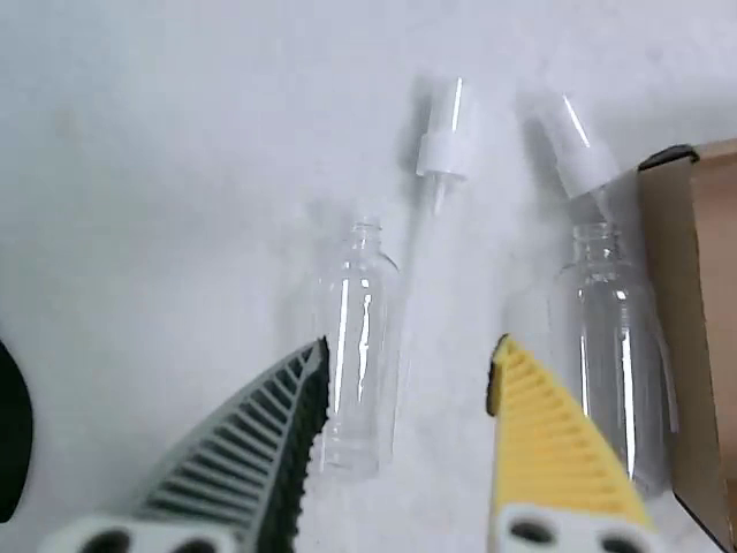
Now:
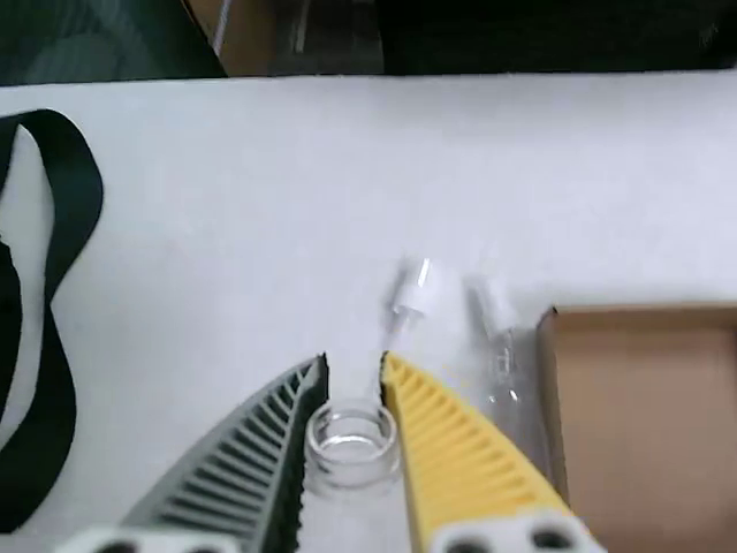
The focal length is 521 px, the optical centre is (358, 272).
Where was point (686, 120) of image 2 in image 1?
out of view
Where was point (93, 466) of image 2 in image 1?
[103, 450]
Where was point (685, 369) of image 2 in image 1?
out of view
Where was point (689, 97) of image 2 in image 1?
out of view
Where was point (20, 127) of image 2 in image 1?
out of view
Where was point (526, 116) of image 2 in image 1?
out of view
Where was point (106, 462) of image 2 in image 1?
[116, 444]
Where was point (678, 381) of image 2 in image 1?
out of view
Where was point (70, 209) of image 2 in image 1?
out of view
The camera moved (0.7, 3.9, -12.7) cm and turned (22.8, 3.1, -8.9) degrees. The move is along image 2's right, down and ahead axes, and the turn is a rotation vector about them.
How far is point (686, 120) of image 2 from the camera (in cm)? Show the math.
Match in image 1: out of view, so can't triangulate
Depth by eye: about 37.3 cm
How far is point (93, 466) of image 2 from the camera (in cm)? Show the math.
Match in image 1: (103, 450)
Lens distortion: small
With the camera's turn undone = (103, 450) rotated by (-22.8, -3.1, 8.9) degrees = (-54, 684)
Disparity in y = 684 - 466 = 218 px
Pixels from centre = 684 - 272 = 412 px
Depth = (focal length * move down - pixels from centre * move ahead) / disparity = (521 * 3.9 - 412 * (-12.7)) / 218 = (2031.9 - (-5232.4)) / 218 = 7264.3 / 218 = 33.3 cm
